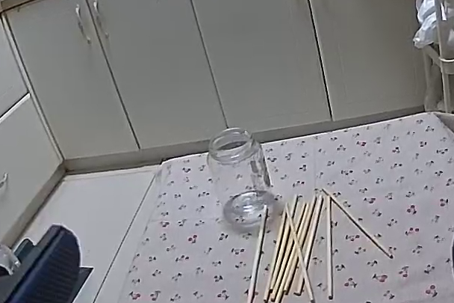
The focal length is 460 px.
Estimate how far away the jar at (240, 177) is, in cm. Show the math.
Physical span ≈ 8.3 cm
Edge pixels: (212, 185), (267, 170)
Apparent span = √((267 − 212)² + (185 − 170)²) = 57 px
Distance from the camera = focal length × physical span / apparent span = 460 × 8.3 / 57 = 67.0 cm
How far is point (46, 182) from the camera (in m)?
1.687
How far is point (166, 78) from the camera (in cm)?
160.7
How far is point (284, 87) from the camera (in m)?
1.585
